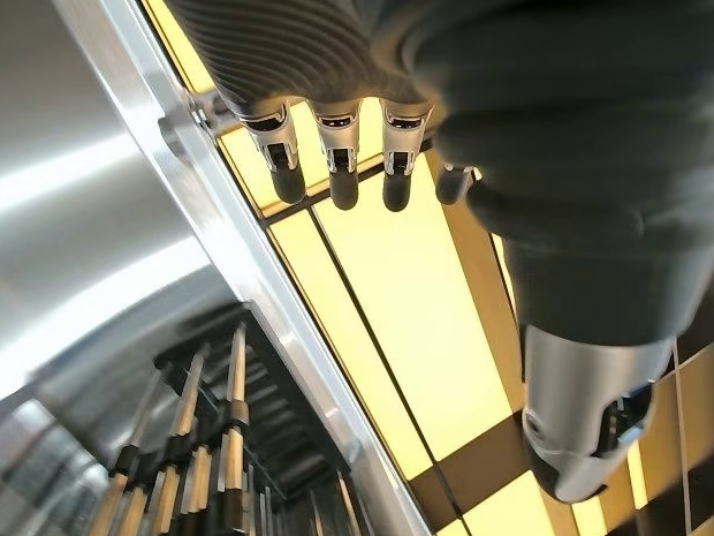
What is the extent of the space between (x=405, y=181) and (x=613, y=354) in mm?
127

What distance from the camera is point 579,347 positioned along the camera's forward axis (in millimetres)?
67

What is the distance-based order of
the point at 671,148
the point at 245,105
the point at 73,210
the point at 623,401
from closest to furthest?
the point at 671,148
the point at 623,401
the point at 245,105
the point at 73,210

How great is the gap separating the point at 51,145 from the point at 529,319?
16.26 inches

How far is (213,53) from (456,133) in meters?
0.06

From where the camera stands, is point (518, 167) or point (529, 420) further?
point (529, 420)

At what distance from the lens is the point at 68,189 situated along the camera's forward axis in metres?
0.34

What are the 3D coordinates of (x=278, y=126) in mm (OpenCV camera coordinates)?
(-26, -47, 123)

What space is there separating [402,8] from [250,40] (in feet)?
0.12

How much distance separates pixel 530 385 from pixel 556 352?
0.052 ft

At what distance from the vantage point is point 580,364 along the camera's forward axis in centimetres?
6.9

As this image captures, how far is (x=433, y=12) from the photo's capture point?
0.06 metres

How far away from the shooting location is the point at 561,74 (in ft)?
0.16

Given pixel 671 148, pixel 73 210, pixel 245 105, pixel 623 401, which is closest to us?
pixel 671 148

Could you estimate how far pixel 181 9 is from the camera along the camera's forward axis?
0.07 m

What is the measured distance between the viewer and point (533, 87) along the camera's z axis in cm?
5.2

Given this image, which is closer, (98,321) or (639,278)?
(639,278)

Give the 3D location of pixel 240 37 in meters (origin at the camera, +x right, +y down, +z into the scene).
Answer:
(-0.024, -0.046, 0.076)

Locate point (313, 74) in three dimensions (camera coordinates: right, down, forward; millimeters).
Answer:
(-10, -44, 85)

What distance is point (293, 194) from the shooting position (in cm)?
17.2

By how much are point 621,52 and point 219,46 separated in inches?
2.88

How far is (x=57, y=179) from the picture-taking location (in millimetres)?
332

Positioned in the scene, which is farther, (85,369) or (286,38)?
(85,369)
